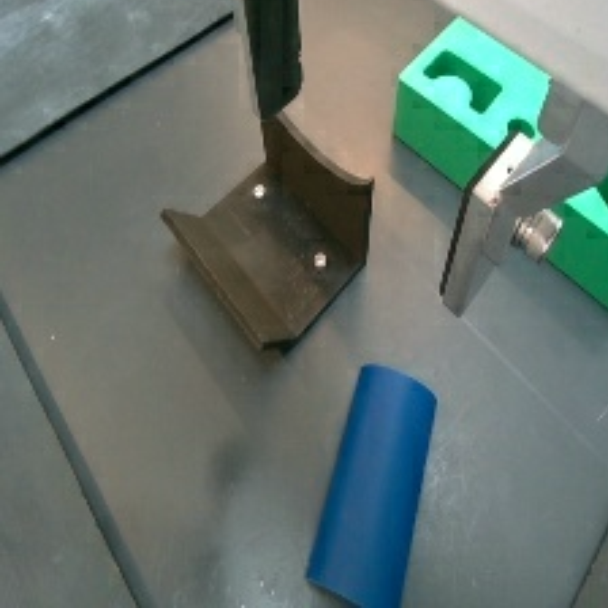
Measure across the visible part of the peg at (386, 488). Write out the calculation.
Physical size ≈ 5.2 cm
Opposite edges: (331, 479), (420, 495)
Size in the image = √((420 − 331)² + (495 − 479)²) = 90 px
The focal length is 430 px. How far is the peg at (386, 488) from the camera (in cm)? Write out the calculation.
Distance from the camera = focal length × physical size / size in the image = 430 × 5.2 / 90 = 24.8 cm
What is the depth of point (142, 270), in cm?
34.0
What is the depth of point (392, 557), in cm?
22.5
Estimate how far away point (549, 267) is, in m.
0.34
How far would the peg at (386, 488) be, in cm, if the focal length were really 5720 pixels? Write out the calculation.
Distance from the camera = focal length × physical size / size in the image = 5720 × 5.2 / 90 = 330.5 cm
